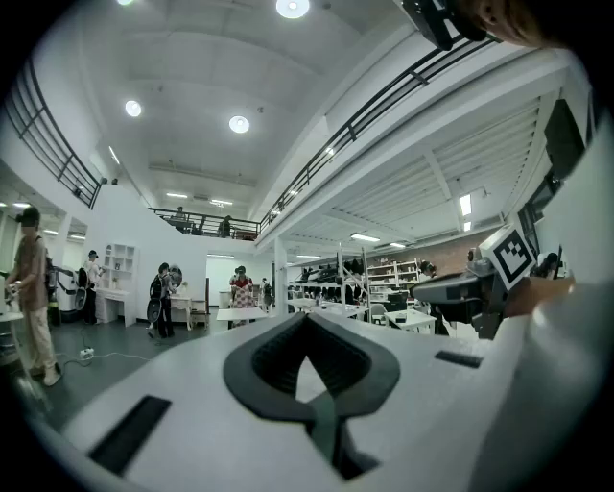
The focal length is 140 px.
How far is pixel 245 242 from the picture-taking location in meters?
5.978

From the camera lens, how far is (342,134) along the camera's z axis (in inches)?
95.28

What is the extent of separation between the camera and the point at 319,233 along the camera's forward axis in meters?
4.723

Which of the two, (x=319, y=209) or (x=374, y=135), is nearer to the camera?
(x=374, y=135)

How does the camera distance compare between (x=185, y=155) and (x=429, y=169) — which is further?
(x=185, y=155)

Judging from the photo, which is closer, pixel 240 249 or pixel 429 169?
pixel 429 169

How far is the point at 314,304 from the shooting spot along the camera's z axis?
2587mm

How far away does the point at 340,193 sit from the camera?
203.3 cm

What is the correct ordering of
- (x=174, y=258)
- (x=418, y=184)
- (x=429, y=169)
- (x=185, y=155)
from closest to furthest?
(x=429, y=169) → (x=418, y=184) → (x=174, y=258) → (x=185, y=155)

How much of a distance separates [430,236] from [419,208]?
378.8 centimetres

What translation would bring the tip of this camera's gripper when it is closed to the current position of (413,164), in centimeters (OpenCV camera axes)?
(150.8, -116.7, 152.4)

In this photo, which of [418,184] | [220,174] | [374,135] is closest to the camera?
[374,135]

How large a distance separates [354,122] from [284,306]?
4.295 m

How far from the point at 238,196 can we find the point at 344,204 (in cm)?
763.5

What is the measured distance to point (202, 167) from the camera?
563.8 centimetres

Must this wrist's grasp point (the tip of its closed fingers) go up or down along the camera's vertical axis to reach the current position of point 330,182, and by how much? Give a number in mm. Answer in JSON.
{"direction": "up", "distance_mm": 1007}

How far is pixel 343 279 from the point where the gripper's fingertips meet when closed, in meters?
1.937

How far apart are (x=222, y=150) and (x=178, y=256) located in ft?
14.748

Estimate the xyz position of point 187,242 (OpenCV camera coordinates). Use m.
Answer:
(-3.424, -0.016, 3.510)

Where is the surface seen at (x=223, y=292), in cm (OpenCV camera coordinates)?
(-367.6, 219.1, 573.3)

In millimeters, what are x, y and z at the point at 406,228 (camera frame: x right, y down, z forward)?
(3526, -528, 4500)

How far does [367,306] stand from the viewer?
213.0 cm

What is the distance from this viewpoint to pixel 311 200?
258.1 cm

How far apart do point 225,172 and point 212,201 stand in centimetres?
262.2

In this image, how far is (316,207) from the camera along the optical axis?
8.053ft

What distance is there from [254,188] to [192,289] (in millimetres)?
6259

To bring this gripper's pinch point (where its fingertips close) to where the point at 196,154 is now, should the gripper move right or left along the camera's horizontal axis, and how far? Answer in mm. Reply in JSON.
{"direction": "left", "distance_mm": 4752}
